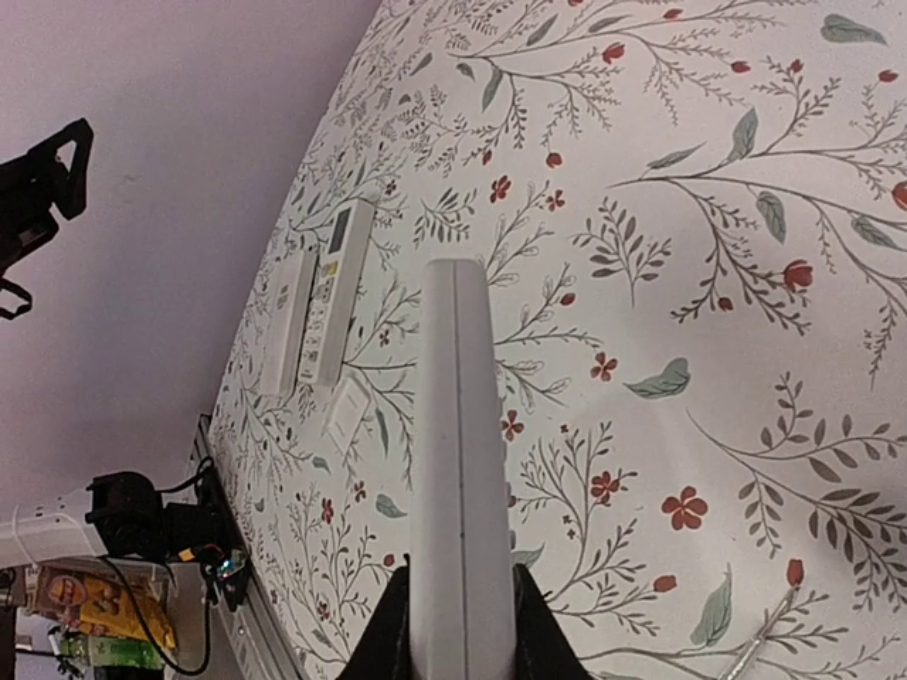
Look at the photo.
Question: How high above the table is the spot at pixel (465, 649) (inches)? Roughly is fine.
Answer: 5

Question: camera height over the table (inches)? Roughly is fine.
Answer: 7

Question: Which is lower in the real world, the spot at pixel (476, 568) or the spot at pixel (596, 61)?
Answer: spot at pixel (596, 61)

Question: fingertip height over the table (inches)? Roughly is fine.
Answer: 4

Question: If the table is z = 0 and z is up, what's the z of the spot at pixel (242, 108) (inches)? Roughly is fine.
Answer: 4

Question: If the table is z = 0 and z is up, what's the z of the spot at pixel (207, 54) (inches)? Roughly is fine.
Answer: 7

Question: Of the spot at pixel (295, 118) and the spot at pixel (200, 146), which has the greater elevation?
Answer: spot at pixel (200, 146)

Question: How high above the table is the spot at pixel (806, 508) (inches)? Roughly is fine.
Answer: 0

